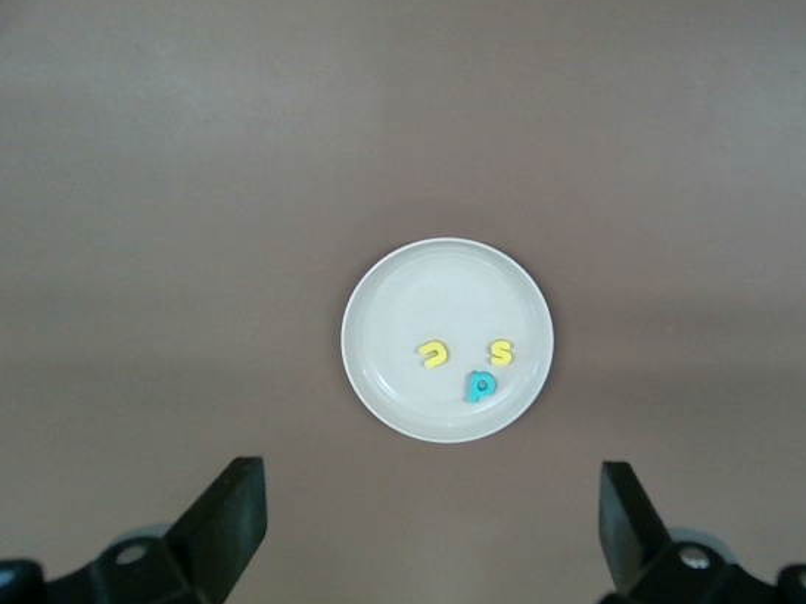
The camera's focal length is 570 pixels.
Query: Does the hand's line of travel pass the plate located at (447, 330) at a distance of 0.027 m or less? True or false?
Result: False.
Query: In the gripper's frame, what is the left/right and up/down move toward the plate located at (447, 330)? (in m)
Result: Left 0.012 m; down 0.047 m.
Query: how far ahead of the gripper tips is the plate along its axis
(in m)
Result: Roughly 0.383 m.
